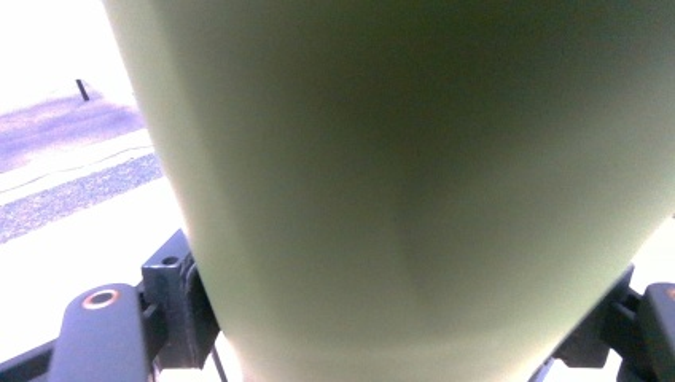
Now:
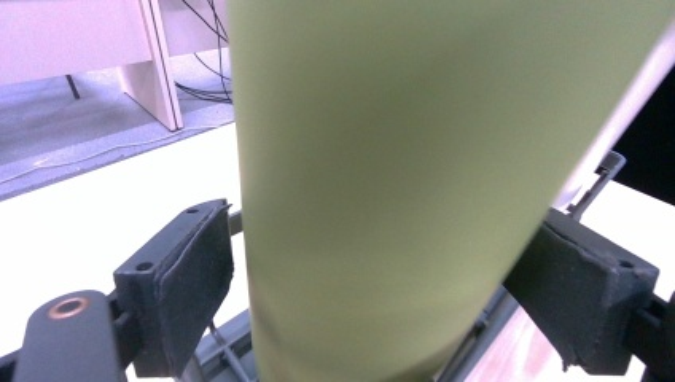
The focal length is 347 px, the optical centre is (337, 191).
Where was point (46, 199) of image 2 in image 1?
[59, 234]
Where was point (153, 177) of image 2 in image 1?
[163, 207]
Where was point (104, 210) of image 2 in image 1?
[115, 245]
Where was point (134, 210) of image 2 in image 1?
[145, 244]
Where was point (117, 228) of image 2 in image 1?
[128, 264]
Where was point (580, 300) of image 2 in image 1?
on the gripper
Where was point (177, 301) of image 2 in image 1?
on the gripper
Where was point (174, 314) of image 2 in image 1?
on the gripper
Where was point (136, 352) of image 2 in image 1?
on the gripper
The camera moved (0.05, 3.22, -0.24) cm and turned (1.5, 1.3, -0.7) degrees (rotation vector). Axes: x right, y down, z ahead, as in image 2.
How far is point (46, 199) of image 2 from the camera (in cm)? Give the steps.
Same point in image 1: (59, 234)
Lens distortion: small
Corrected for the turn = (59, 234) rotated by (-1.5, -1.3, 0.7) degrees = (44, 241)
Shift in y = 241 - 199 = 42 px
Pixels from centre = 241 - 191 = 50 px
Depth = (focal length * move down - pixels from centre * move ahead) / shift = (347 * 3.22 - 50 * (-0.24)) / 42 = (1117.34 - (-12)) / 42 = 1129.34 / 42 = 26.9 cm
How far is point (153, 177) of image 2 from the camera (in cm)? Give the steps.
Same point in image 1: (163, 207)
Lens distortion: small
Corrected for the turn = (163, 207) rotated by (-1.5, -1.3, 0.7) degrees = (153, 214)
Shift in y = 214 - 177 = 37 px
Pixels from centre = 214 - 191 = 23 px
Depth = (focal length * move down - pixels from centre * move ahead) / shift = (347 * 3.22 - 23 * (-0.24)) / 37 = (1117.34 - (-5.52)) / 37 = 1122.86 / 37 = 30.3 cm
